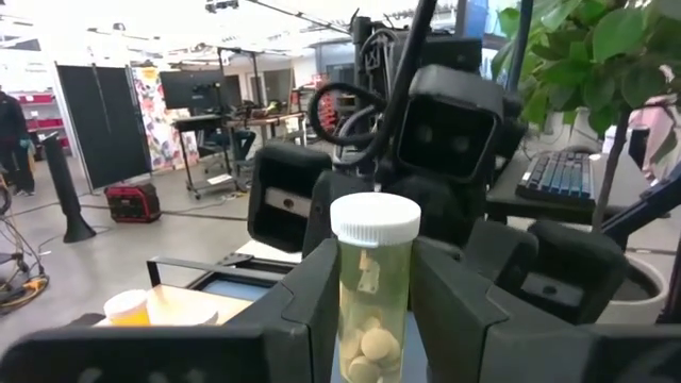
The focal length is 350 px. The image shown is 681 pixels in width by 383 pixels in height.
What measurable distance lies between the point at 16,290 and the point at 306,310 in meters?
3.087

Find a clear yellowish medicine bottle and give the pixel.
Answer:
(371, 287)

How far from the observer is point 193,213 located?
11.513ft

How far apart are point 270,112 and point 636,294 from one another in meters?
4.705

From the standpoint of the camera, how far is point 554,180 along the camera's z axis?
0.807 m

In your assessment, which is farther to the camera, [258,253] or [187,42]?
[187,42]

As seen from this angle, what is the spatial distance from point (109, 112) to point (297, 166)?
4.927 meters

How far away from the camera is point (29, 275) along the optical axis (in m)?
2.414

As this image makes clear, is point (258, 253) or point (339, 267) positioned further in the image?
point (258, 253)

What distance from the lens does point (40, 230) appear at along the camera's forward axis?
3191mm

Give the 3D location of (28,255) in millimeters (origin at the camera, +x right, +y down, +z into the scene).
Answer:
(-2445, 474, 2643)

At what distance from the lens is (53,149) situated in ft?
9.554

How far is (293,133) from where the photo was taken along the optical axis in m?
4.737

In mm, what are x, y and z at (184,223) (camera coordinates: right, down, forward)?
(-1526, 280, 3296)

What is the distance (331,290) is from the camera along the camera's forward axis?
79mm

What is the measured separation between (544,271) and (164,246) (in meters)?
3.130

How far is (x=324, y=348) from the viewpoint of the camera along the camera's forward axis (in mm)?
72

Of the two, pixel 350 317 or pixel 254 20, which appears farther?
pixel 254 20
